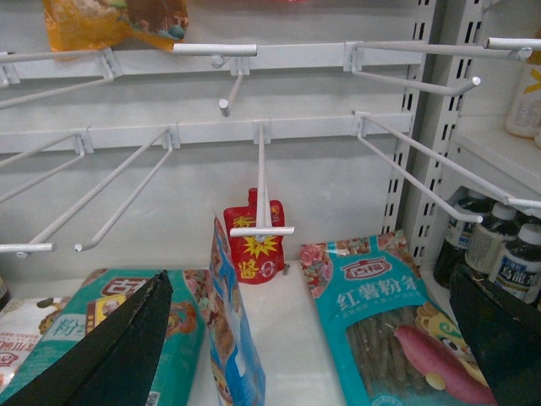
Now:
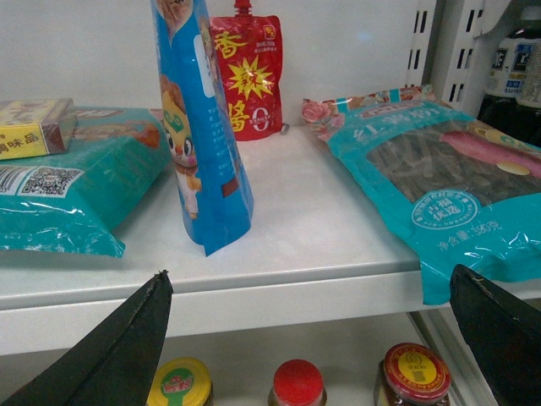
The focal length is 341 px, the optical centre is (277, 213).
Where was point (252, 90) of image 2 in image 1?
[261, 251]
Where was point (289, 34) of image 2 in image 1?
[290, 201]
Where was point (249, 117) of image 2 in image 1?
[259, 269]
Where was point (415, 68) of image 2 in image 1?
[390, 215]
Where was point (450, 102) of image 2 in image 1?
[418, 237]
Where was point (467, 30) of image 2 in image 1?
[430, 190]
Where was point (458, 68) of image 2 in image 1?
[424, 215]
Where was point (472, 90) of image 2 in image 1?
[436, 231]
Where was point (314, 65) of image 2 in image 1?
[310, 220]
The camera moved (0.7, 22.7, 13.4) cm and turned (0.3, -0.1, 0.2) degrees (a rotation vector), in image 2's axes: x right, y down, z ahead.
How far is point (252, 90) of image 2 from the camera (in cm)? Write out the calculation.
Same point in image 1: (261, 251)
Lens distortion: small
Without the rotation = (261, 251) rotated by (-0.3, 0.1, -0.2) degrees = (262, 253)
Disparity in y = 253 - 90 = 163 px
Pixels from centre = 253 - 213 = 40 px
Depth = (focal length * move down - pixels from centre * move ahead) / disparity = (341 * 22.7 - 40 * 13.4) / 163 = (7740.7 - 536) / 163 = 7204.7 / 163 = 44.2 cm
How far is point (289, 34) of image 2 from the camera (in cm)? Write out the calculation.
Same point in image 1: (290, 201)
Lens distortion: small
Without the rotation = (290, 201) rotated by (-0.3, 0.1, -0.2) degrees = (291, 203)
Disparity in y = 203 - 34 = 169 px
Pixels from centre = 203 - 213 = -10 px
Depth = (focal length * move down - pixels from centre * move ahead) / disparity = (341 * 22.7 - (-10) * 13.4) / 169 = (7740.7 - (-134)) / 169 = 7874.7 / 169 = 46.6 cm
